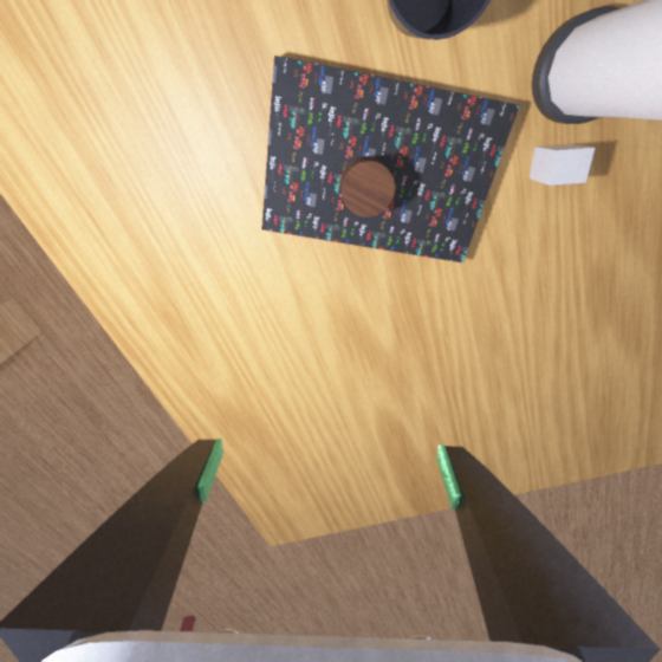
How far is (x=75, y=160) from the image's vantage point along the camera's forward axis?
404 mm

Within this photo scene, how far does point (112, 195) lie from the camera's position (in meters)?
0.422

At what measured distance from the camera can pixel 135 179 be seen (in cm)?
41.4

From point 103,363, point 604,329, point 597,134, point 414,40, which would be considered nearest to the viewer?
point 414,40

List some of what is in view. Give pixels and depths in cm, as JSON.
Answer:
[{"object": "book", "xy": [394, 130], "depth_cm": 37.0}, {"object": "block", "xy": [560, 163], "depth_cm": 36.6}, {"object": "cylinder", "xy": [367, 187], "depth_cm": 35.5}]

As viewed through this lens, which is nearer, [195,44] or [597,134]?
[195,44]

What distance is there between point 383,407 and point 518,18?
47.3cm

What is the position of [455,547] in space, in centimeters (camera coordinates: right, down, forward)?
(63.9, 111.2, 193.8)

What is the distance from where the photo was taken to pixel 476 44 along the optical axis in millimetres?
354

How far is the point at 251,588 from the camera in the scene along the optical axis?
84.25 inches

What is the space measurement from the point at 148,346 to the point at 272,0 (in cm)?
41.9

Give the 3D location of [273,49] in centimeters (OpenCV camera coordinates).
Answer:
(-5.4, -26.5, 35.6)

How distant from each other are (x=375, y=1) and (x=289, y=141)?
0.139 meters

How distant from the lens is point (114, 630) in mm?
77

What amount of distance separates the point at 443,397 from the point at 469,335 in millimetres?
112

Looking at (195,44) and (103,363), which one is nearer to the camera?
(195,44)

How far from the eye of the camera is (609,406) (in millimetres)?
577

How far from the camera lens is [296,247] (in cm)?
45.2
